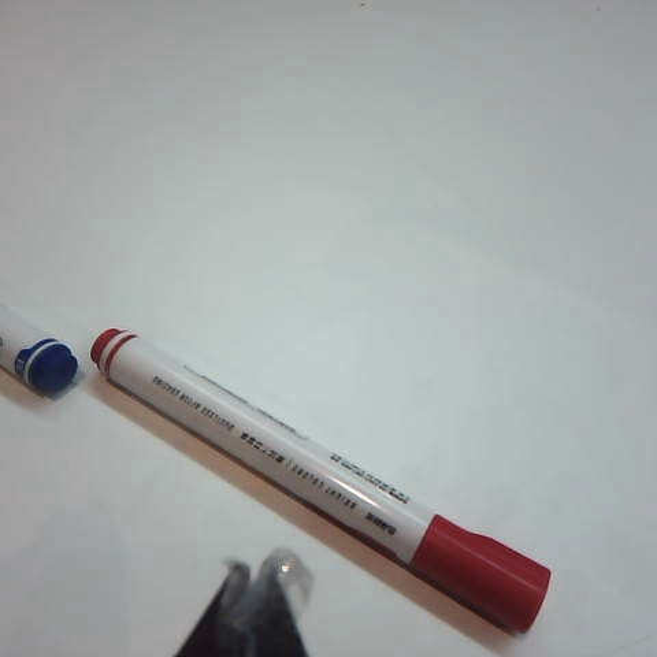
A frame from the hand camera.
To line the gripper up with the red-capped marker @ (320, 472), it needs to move 0.9 cm to the right.
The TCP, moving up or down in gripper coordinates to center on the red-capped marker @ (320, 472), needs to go 4.0 cm down.
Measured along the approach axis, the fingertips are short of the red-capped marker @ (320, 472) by 6.1 cm.
